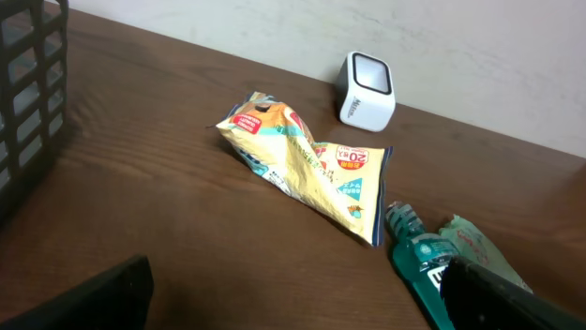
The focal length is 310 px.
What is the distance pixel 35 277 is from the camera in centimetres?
20.4

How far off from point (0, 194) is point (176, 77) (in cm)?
29.3

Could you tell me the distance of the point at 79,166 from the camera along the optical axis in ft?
0.92

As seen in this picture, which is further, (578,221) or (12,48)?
(578,221)

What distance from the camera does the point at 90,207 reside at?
0.833ft

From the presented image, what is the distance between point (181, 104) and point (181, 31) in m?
0.21

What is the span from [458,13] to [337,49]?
0.23 metres

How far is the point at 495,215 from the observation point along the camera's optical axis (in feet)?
1.53

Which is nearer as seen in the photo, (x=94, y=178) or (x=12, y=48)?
(x=12, y=48)

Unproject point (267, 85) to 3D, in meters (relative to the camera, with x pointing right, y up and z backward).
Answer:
(-0.044, 0.136, -0.525)

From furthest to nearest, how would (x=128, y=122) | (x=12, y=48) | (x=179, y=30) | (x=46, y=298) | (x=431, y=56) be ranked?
(x=431, y=56) → (x=179, y=30) → (x=128, y=122) → (x=46, y=298) → (x=12, y=48)

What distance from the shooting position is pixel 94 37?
45.4cm

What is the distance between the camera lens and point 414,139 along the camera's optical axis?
0.57 metres

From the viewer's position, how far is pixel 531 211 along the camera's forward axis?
0.51m

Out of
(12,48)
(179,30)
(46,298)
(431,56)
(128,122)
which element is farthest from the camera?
(431,56)

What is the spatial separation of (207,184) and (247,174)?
0.05m

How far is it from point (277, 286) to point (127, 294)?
19.1cm

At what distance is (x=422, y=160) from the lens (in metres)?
0.52

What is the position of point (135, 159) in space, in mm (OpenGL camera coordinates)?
(-160, 5, -308)

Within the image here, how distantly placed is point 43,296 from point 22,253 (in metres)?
0.04

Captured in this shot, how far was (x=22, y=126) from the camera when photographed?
7.77 inches

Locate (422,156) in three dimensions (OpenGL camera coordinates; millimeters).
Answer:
(226, 15, -531)

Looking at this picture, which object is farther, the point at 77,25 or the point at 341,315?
the point at 77,25
